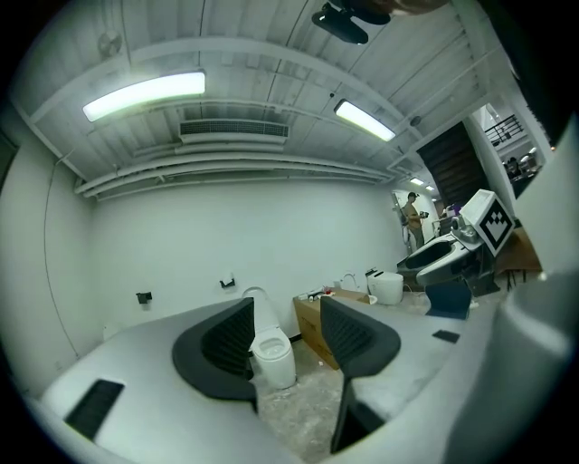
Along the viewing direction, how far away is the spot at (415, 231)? Maybe 2.54 metres.
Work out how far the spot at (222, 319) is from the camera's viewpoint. About 0.07 metres.
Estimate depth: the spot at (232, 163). The spot at (232, 163) sits about 1.65 metres away.
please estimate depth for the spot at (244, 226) Maybe 1.87 metres.
